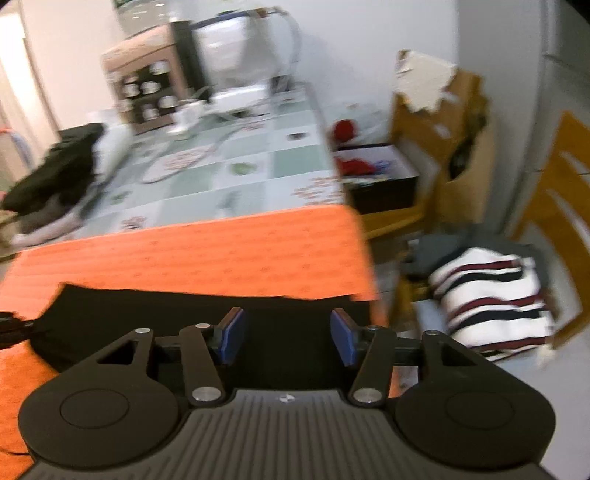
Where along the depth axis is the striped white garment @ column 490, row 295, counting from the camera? 36.3 cm.
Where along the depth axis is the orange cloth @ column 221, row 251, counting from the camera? 33.6 cm.
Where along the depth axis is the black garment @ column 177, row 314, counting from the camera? 26.5 cm.
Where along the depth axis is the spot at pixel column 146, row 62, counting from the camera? 62.6 cm.
